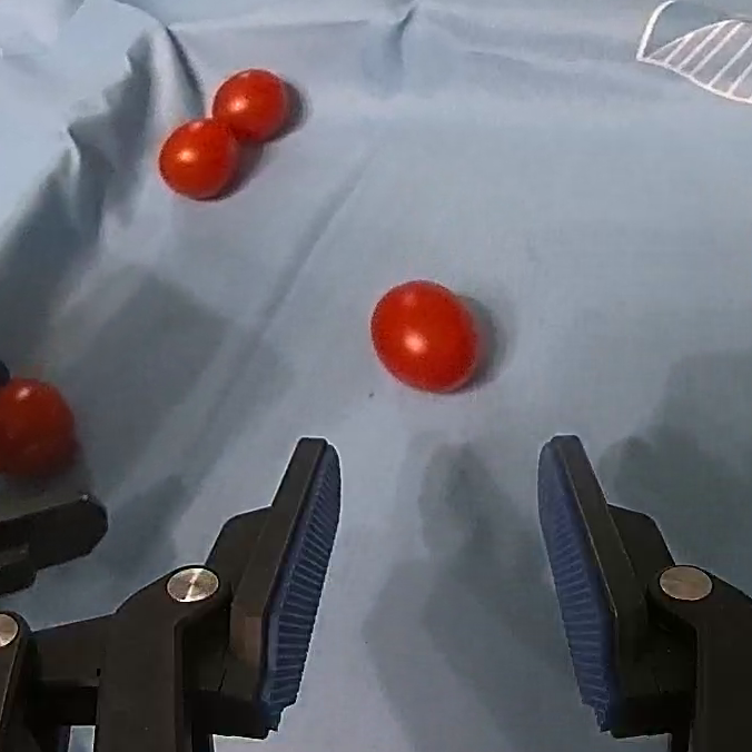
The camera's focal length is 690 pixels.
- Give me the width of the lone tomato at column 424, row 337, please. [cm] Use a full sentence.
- For the lone tomato at column 424, row 337, the width is 2.8 centimeters.
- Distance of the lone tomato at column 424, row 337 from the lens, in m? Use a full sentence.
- The z-distance from the camera to the lone tomato at column 424, row 337 is 0.163 meters.
